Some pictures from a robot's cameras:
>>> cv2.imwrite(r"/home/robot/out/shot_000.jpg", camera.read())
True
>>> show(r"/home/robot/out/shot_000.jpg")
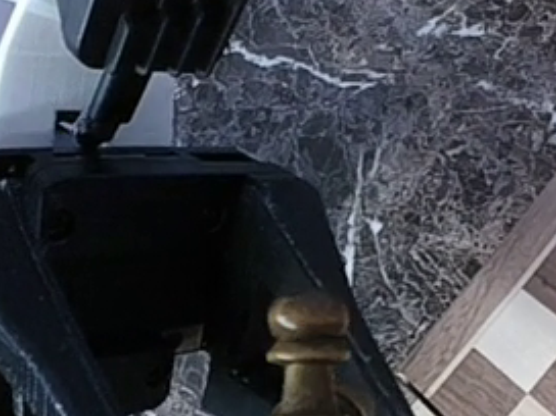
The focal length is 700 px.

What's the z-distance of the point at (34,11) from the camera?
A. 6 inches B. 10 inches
A
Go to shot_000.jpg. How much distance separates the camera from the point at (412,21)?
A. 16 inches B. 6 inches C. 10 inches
A
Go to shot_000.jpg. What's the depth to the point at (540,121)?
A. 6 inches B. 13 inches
B
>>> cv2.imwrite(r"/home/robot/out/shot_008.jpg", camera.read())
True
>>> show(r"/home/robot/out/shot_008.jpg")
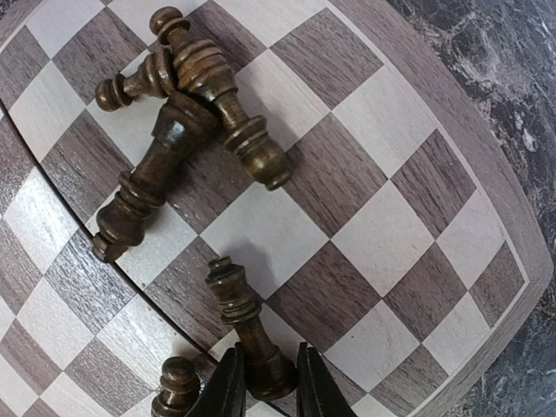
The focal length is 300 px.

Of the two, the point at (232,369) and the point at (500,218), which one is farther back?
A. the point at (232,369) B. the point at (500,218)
B
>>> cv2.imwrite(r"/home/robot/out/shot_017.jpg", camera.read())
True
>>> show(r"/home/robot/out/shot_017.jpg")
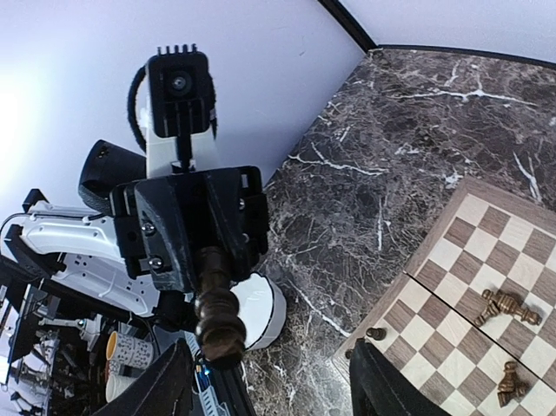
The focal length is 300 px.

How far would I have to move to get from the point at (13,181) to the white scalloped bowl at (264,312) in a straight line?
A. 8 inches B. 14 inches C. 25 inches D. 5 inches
C
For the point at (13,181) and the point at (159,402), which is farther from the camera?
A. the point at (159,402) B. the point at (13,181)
B
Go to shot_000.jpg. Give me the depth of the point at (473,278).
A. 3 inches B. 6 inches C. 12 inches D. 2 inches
C
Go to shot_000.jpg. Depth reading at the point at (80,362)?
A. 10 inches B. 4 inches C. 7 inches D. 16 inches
B
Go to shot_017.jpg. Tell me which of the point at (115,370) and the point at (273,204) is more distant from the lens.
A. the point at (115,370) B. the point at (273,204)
A
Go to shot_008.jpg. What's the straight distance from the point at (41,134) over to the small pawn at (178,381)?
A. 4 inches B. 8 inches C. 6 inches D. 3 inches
A
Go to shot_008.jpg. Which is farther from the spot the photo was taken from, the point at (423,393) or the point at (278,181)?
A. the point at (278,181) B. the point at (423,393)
B
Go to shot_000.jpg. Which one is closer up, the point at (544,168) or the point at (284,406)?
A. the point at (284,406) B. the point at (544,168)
A
